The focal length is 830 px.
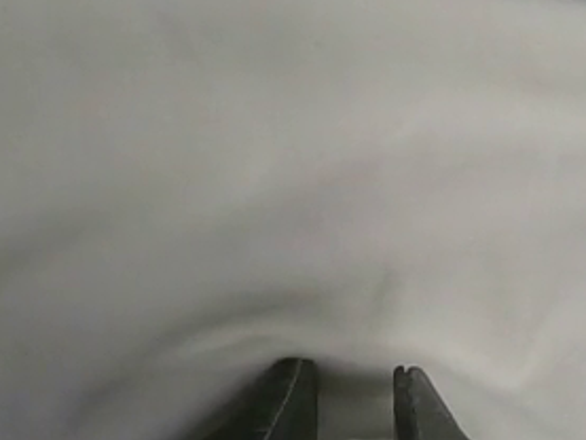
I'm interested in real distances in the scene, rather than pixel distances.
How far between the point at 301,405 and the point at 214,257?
3.5 cm

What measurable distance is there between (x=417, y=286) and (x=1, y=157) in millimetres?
78

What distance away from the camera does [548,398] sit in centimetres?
17.8

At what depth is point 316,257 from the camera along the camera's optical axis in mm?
151

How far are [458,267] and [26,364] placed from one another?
8.1 cm

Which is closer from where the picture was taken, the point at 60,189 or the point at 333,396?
the point at 60,189

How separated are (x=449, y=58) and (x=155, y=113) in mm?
57

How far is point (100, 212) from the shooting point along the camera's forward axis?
0.437 feet

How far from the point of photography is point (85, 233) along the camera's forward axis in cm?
13.3

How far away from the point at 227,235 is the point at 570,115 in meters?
0.077

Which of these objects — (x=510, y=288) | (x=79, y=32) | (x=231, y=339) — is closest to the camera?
(x=79, y=32)

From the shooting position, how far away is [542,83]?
6.49 inches

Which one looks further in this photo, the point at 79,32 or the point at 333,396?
the point at 333,396

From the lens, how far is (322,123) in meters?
0.146

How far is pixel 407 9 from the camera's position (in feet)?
0.489

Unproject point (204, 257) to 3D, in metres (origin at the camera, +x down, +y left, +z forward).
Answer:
(0.006, 0.015, 0.141)

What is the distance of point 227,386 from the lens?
5.89 inches

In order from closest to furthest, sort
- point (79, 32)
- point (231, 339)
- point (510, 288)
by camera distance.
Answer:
point (79, 32) < point (231, 339) < point (510, 288)

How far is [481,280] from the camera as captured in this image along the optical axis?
16.6 centimetres

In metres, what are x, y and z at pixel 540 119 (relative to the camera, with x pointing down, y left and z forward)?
(-0.021, -0.051, 0.165)

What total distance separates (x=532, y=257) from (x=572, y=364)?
2.9 centimetres

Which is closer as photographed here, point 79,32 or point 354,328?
point 79,32

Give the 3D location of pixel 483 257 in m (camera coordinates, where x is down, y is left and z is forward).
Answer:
(0.008, -0.039, 0.165)
